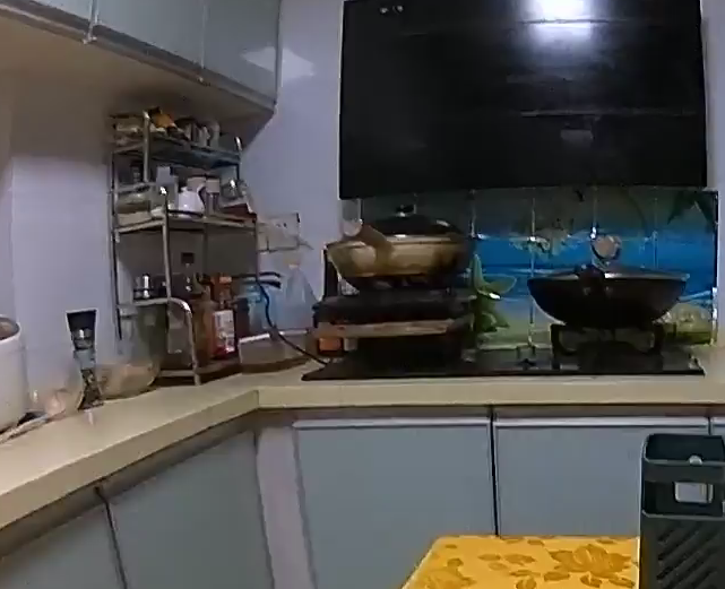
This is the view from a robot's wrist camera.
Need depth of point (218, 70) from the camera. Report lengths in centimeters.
158.5
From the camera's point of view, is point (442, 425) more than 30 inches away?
Yes
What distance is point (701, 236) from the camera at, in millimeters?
1521
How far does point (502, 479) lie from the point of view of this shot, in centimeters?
112.7
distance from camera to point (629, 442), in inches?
41.5
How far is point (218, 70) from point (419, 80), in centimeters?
46.9
